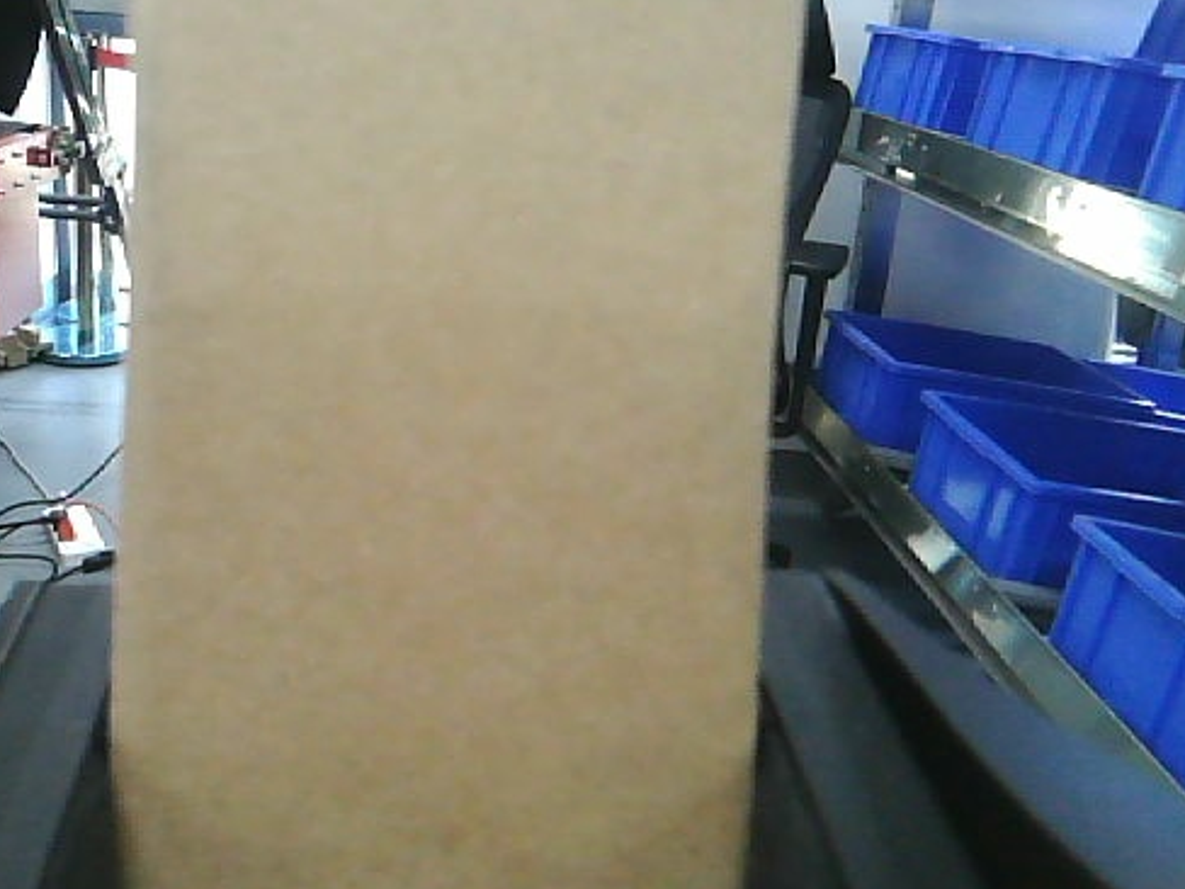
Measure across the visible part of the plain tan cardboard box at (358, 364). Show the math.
True size ≈ 4.3 cm
Edge pixels: (133, 360), (769, 372)
Size in pixels = √((769 − 133)² + (372 − 360)²) = 636 px
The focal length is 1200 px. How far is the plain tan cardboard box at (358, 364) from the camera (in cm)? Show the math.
Distance from the camera = focal length × true size ÷ size in pixels = 1200 × 4.3 ÷ 636 = 8.1 cm
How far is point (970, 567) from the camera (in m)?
1.68
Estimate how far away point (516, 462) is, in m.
0.08
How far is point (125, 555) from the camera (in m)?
0.08
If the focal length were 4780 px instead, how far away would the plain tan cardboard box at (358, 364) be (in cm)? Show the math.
Distance from the camera = focal length × true size ÷ size in pixels = 4780 × 4.3 ÷ 636 = 32.3 cm
